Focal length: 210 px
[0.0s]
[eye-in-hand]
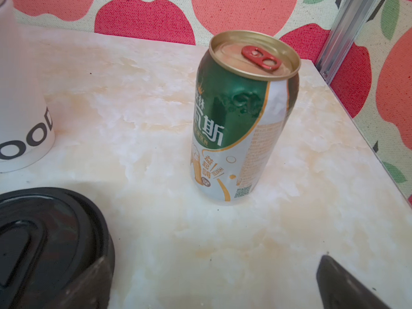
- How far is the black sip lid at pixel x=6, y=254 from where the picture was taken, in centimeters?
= 10.8
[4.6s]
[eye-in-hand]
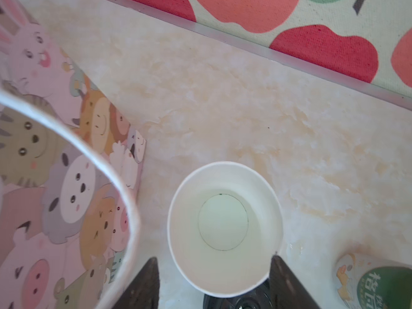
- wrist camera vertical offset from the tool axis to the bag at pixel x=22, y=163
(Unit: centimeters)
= 2.4 up
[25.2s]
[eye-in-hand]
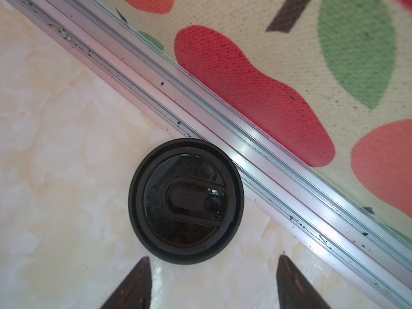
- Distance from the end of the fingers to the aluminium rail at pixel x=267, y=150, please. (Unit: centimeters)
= 15.1
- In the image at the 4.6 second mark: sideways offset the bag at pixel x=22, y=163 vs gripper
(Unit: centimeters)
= 10.9 left
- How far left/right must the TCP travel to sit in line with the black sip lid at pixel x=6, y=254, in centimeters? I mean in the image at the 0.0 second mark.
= 10.4 left
